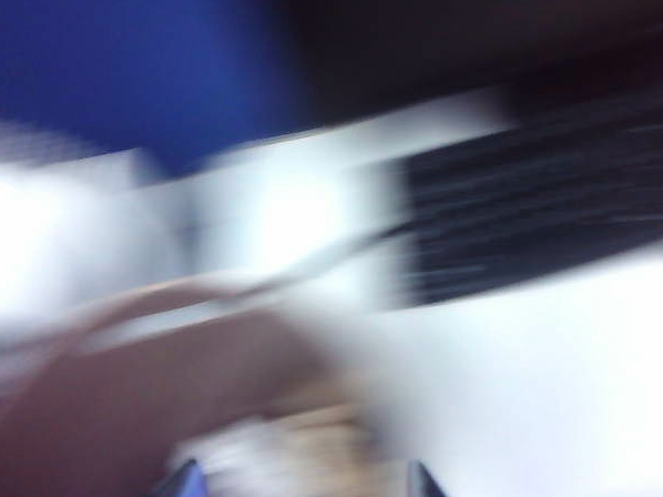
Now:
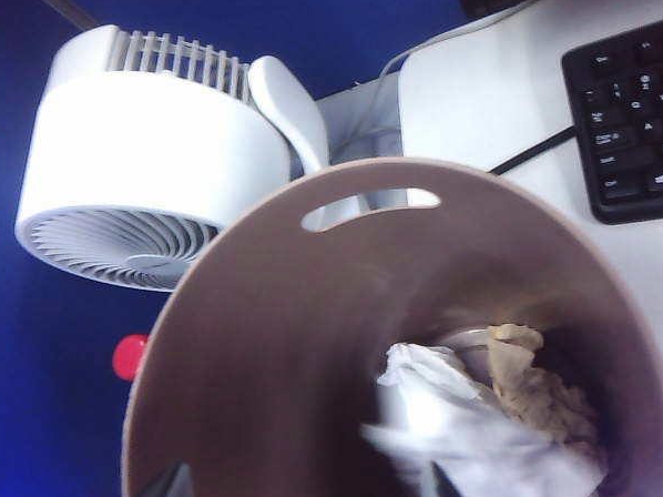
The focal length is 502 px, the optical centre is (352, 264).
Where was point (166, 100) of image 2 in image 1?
out of view
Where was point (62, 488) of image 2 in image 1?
out of view
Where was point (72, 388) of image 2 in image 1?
out of view
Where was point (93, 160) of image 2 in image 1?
out of view
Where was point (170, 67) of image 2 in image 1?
out of view
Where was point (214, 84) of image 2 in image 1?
out of view
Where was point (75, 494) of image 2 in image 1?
out of view
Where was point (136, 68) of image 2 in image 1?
out of view
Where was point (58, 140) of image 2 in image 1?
out of view
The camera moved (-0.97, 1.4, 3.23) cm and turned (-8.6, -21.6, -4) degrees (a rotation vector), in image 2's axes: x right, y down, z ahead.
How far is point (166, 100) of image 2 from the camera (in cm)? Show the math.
Same point in image 1: out of view, so can't triangulate
Depth ≈ 33.5 cm
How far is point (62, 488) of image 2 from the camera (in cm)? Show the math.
Same point in image 1: out of view, so can't triangulate
Depth ≈ 41.0 cm
